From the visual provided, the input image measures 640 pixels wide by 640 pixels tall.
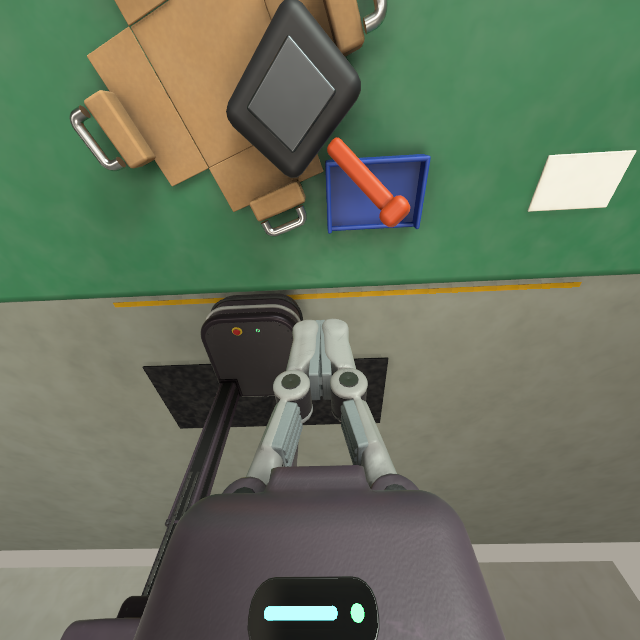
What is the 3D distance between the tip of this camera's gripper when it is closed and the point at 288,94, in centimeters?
27.3

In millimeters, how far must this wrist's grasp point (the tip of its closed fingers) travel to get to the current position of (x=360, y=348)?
1589

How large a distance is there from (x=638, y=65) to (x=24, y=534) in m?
6.383

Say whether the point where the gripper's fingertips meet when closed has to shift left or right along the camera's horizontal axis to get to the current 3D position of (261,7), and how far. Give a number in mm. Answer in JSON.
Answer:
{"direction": "left", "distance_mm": 60}

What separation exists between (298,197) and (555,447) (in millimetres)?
3144

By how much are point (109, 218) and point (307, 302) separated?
111.3 centimetres

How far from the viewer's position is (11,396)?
1.962 meters

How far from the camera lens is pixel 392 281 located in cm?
46.0

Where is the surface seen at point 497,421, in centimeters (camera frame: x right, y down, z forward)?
(139.9, 80.0, 212.4)

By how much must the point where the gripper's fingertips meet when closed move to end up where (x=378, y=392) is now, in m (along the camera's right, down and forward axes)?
(0.411, 0.498, 1.774)

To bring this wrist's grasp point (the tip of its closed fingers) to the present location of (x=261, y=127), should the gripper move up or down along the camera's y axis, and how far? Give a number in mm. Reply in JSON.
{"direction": "up", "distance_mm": 213}

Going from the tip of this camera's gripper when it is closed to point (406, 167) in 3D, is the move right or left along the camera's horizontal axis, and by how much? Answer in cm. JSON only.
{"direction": "right", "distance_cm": 11.4}

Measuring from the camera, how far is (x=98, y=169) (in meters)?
0.362

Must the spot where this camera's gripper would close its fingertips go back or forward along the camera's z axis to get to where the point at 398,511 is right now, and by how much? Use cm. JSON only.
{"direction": "back", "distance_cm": 7.0}

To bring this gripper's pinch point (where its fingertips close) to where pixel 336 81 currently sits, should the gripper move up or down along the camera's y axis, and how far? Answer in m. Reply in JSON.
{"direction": "up", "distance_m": 0.243}

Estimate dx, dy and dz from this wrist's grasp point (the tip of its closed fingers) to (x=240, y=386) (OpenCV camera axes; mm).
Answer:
(-439, 354, 1365)

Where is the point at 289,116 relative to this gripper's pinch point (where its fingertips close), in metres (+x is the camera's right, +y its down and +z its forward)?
(-0.031, -0.217, 0.152)

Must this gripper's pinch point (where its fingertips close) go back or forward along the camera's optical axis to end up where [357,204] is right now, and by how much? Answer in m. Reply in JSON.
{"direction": "forward", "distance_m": 0.263}

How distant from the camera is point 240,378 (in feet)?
4.748

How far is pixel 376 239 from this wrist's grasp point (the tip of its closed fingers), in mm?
338
